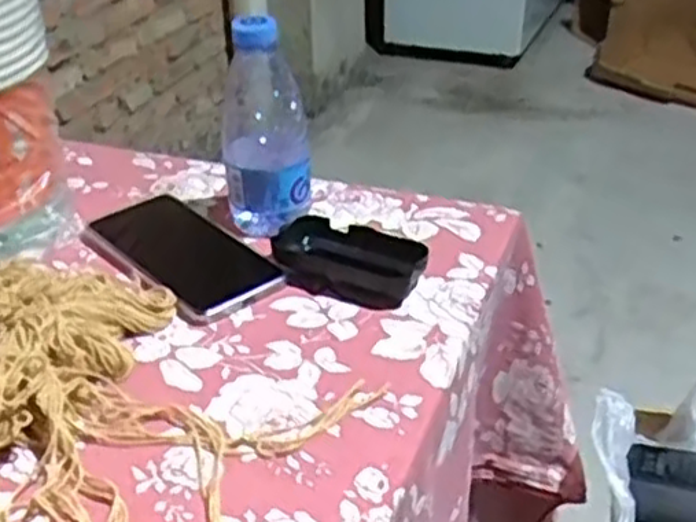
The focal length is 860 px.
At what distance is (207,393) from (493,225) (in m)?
0.283

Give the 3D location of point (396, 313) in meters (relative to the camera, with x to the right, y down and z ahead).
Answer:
(0.033, 0.036, 0.585)

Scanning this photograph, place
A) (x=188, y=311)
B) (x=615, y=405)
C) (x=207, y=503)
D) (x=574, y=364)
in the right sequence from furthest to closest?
(x=574, y=364), (x=615, y=405), (x=188, y=311), (x=207, y=503)

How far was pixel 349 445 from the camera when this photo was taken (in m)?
0.479

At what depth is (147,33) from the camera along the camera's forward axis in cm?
227.7

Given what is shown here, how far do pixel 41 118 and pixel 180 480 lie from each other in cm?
31.9

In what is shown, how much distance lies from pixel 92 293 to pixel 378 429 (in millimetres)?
213

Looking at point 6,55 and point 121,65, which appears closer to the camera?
point 6,55

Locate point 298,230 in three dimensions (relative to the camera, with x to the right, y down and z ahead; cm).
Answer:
(-3.7, -2.3, 65.3)

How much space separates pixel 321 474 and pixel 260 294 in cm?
17.6

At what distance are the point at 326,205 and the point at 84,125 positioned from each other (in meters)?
1.459

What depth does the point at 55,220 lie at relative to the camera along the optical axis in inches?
26.42

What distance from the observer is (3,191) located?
63.4cm

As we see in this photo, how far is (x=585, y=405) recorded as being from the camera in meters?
1.709

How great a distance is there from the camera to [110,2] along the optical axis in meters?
2.121

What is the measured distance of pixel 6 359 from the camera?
473 mm

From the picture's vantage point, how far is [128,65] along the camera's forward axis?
220.9 cm

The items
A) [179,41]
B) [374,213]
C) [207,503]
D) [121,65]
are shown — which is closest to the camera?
[207,503]

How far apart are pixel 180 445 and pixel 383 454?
114mm

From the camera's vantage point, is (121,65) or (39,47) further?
(121,65)

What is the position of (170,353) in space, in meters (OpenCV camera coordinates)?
(-0.114, 0.060, 0.555)

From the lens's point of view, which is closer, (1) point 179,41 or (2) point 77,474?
(2) point 77,474

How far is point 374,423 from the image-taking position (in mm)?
495
